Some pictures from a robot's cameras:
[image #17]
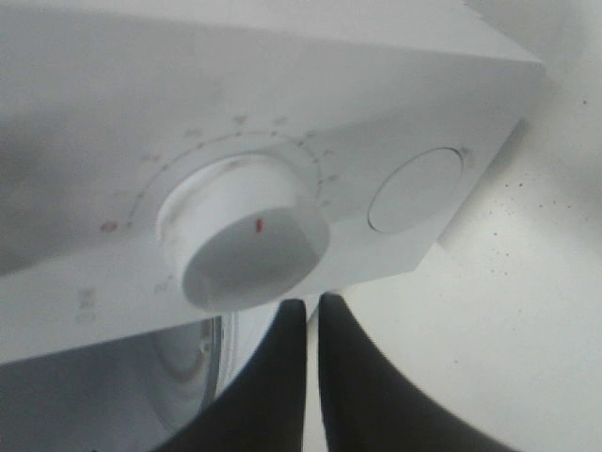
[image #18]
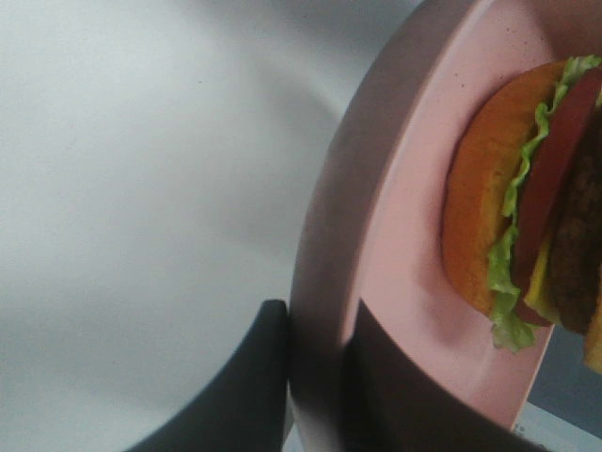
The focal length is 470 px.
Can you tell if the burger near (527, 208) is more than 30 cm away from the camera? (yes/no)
No
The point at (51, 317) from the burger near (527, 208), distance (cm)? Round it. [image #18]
20 cm
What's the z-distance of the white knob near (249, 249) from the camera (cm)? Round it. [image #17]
10 cm
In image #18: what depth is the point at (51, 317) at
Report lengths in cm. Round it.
21 cm
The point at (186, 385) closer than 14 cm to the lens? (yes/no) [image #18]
No
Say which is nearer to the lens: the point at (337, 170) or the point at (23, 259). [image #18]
The point at (337, 170)
